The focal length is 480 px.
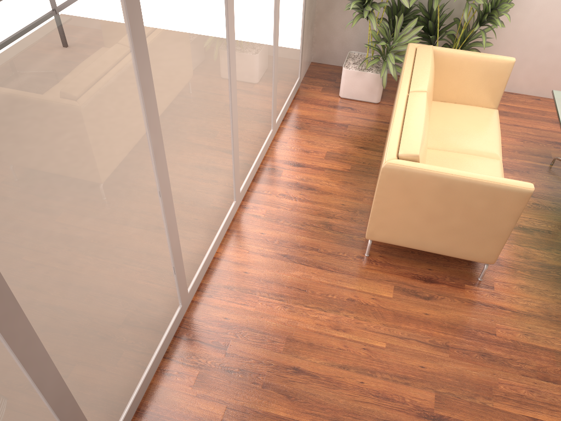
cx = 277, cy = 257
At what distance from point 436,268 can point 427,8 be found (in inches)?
116

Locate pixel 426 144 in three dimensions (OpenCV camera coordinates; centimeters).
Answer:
(96, -72, 310)

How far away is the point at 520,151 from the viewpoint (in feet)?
14.4

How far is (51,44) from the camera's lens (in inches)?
54.3

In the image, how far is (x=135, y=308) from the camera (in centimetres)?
231

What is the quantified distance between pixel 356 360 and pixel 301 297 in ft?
1.83

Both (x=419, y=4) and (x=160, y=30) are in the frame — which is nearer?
(x=160, y=30)

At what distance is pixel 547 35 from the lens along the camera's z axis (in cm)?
468

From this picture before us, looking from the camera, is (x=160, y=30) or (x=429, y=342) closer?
(x=160, y=30)

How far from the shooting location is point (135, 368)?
2468mm

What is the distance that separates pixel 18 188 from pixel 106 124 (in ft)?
1.55

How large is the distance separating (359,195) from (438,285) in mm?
1028

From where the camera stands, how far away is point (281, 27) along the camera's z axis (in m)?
3.85

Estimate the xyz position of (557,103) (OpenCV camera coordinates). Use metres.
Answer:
(2.25, -1.23, 3.87)

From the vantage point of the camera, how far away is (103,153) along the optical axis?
176 cm

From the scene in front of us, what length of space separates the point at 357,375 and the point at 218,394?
0.80 meters

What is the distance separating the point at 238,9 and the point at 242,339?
194 centimetres

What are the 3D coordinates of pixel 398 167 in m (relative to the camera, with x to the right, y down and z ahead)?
(0.72, -0.53, 2.86)

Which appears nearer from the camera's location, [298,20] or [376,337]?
[376,337]

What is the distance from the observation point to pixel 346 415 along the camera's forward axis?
2617 millimetres

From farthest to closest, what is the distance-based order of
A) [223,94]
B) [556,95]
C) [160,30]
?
[556,95] > [223,94] > [160,30]

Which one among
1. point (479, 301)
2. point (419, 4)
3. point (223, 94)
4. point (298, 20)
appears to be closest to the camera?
point (223, 94)

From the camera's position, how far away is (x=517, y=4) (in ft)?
15.0
